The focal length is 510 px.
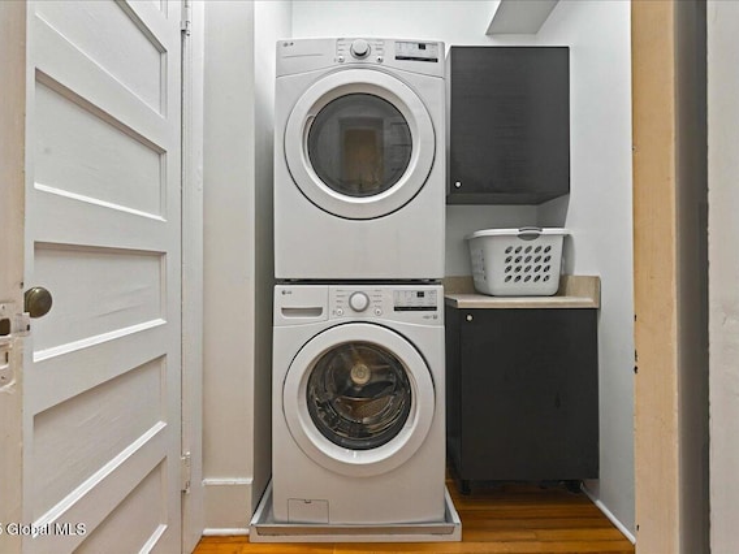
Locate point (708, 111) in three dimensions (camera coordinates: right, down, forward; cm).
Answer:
(26, -13, 39)

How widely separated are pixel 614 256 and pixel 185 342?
1.47 meters

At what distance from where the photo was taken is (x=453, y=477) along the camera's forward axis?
7.13ft

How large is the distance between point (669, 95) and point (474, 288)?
6.79 ft

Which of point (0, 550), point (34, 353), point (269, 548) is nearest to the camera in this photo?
point (0, 550)

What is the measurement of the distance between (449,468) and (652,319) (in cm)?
198

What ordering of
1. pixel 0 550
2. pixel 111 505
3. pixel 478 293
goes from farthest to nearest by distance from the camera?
pixel 478 293, pixel 111 505, pixel 0 550

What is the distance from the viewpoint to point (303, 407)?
1.70 metres

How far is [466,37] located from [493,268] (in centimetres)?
122

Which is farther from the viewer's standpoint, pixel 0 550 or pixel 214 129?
pixel 214 129

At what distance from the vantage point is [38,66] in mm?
849

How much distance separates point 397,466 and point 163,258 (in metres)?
0.98

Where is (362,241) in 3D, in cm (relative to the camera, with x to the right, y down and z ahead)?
(-2, -12, 175)

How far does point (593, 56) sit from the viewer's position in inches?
77.0

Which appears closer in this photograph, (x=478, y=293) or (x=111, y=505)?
(x=111, y=505)

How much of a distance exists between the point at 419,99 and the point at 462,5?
1.11 m

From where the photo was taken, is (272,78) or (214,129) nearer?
(214,129)

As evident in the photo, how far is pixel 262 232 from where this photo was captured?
190cm

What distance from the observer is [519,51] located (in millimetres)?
2158

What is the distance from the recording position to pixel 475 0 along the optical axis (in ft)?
8.25

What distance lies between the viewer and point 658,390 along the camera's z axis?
17.4 inches

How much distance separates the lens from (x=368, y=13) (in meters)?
2.53

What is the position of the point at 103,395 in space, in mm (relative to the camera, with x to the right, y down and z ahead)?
(-563, 252, 1078)
